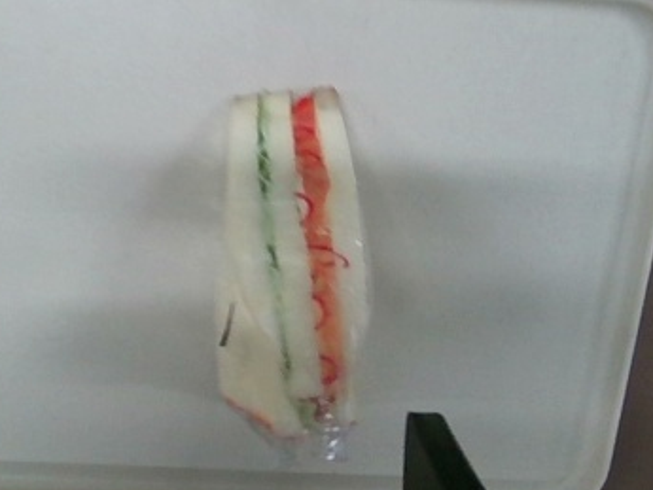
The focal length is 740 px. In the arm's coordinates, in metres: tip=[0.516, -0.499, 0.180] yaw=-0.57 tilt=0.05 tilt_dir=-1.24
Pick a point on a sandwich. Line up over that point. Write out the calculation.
Sandwich: pixel (290, 286)
Going straight down, the gripper lands at: (205, 225)
Gap right in the picture ≈ 0.034 m
Gap up in the picture ≈ -0.013 m
Picture right, in the arm's axes = (cos(yaw), sin(yaw)) = (cos(-0.57), sin(-0.57)) = (0.842, -0.540)
Picture up, in the arm's axes = (-sin(yaw), cos(yaw)) = (0.540, 0.842)
Move = gap right * picture right + gap up * picture up = 0.034 * (0.842, -0.540) + (-0.013) * (0.540, 0.842) = (0.022, -0.029) m
Target = tip + move = (0.516, -0.499) + (0.022, -0.029) = (0.538, -0.528) m
Distance to move = sqrt(0.022^2 + (-0.029)^2) = 0.036 m
Lined up before the move (within 0.02 m)? 0.036 >= 0.02, so no
